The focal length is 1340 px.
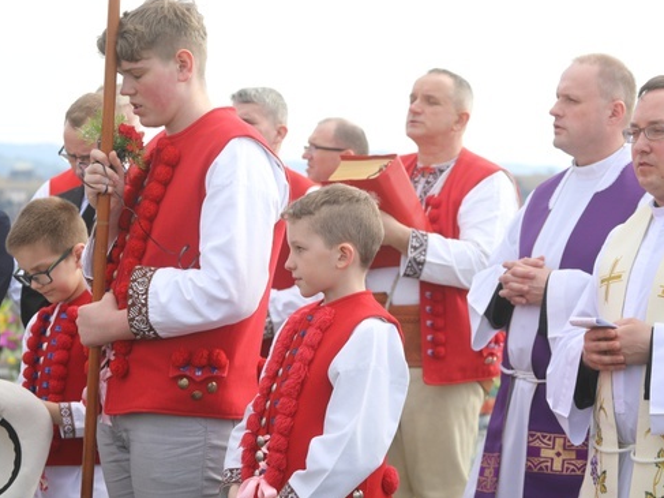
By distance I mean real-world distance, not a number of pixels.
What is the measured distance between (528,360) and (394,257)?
47.0 inches

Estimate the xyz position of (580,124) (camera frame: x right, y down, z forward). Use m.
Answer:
(1.04, -0.52, 5.62)

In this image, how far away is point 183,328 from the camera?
14.9 feet

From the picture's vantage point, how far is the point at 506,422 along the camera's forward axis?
568cm

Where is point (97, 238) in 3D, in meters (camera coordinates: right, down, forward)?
(-0.86, -0.04, 4.91)

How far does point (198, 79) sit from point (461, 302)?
221 centimetres

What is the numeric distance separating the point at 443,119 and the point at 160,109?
242 centimetres

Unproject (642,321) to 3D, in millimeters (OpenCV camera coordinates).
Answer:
(1057, 246, 4546)

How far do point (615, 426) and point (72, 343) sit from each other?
7.37ft

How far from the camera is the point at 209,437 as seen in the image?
15.3 feet

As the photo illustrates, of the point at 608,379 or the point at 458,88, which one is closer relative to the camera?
the point at 608,379

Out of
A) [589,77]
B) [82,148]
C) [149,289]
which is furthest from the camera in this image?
[82,148]

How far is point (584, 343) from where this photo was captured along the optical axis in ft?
15.1

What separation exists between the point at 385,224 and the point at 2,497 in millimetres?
2192

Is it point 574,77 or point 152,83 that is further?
point 574,77

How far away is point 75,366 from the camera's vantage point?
218 inches

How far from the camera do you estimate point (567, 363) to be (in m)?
4.82

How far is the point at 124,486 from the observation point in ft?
15.8

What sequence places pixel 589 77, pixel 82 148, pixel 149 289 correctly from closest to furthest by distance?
pixel 149 289 < pixel 589 77 < pixel 82 148

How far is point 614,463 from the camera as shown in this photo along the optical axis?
4.65 meters

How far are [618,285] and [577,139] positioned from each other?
1069 millimetres

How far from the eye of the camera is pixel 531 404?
5.59m
